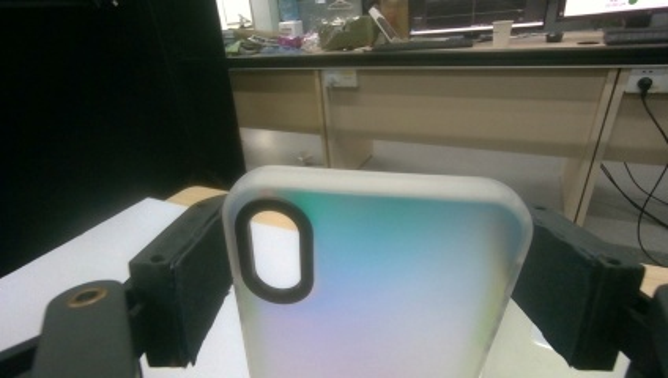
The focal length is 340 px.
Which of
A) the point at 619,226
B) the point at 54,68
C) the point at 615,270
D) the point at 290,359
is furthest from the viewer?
the point at 619,226

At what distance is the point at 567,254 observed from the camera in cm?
7.5

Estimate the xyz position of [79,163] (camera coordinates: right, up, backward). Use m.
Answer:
(-0.801, 0.083, -1.069)

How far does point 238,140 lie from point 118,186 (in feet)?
1.596

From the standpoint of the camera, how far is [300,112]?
1862mm

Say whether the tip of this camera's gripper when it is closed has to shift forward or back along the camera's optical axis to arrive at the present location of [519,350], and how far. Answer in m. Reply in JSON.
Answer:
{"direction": "forward", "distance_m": 0.183}

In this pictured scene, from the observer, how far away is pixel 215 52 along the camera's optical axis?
1332 millimetres

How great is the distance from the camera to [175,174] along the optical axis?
1471 mm

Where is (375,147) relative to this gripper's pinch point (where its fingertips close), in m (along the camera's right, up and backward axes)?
(0.299, 0.319, -2.432)

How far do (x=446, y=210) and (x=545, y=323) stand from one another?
0.042 m

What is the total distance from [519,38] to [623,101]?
0.463 metres

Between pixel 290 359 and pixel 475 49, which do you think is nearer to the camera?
pixel 290 359

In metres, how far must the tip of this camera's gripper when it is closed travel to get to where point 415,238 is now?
0.040

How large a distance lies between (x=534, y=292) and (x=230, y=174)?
156.0 centimetres

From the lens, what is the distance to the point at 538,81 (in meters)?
1.342

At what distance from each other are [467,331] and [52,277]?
1.760ft

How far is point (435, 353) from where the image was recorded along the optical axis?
88 mm

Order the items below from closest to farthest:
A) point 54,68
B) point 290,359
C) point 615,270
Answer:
1. point 615,270
2. point 290,359
3. point 54,68

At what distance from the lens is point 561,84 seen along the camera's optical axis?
131.3 centimetres

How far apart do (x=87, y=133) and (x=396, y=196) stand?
4.360ft

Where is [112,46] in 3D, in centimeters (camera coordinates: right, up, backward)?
(-78.3, 50.6, -120.1)

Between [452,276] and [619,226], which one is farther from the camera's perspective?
[619,226]

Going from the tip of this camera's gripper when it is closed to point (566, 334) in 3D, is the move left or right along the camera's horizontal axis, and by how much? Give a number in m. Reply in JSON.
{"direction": "right", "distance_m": 0.044}

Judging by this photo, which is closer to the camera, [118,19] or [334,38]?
[118,19]

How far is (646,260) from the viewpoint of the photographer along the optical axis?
4.249 ft

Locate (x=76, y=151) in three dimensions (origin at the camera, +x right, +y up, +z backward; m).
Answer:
(-0.808, 0.117, -1.065)

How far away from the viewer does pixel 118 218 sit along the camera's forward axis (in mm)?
561
